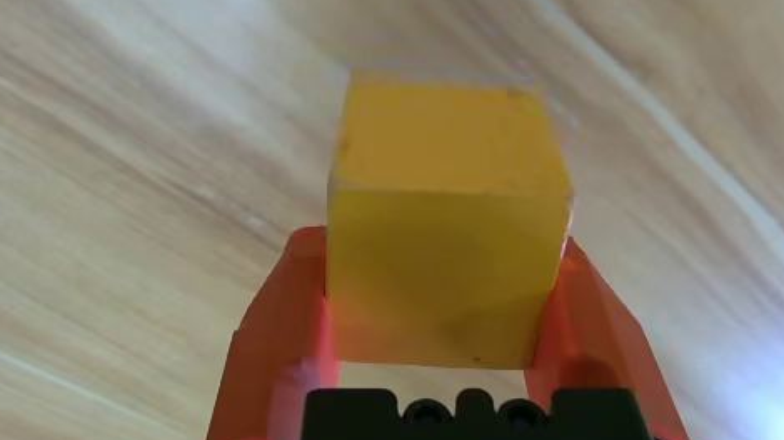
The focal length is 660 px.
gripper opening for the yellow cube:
0.042 meters
